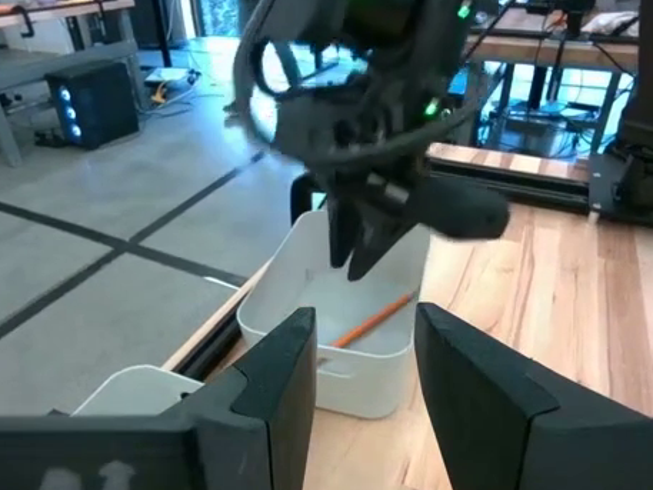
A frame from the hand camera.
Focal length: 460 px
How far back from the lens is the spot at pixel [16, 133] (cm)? 319.1 cm.
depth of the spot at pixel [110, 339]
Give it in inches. 63.2 in.
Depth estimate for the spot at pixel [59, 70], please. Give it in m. 2.888 m.
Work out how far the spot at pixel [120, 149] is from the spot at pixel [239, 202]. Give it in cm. 120.5 cm.
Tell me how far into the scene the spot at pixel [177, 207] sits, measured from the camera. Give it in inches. 95.0 in.
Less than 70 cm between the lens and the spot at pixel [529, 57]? No.
